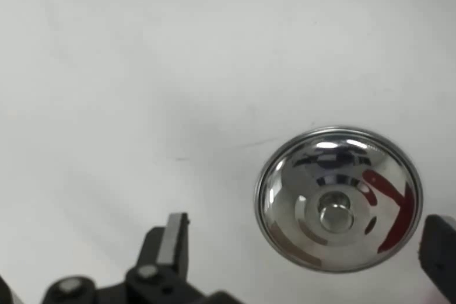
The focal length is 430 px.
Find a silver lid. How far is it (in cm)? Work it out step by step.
Location: (337, 188)
Opposite edges: (255, 199), (421, 199)
Apparent span = 421 − 255 = 166 px
True span ≈ 9.3 cm
Depth = focal length × true span / apparent span = 430 × 9.3 / 166 = 24.1 cm
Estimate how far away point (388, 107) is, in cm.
22.3
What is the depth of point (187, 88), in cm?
24.2
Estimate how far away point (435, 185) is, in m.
0.23
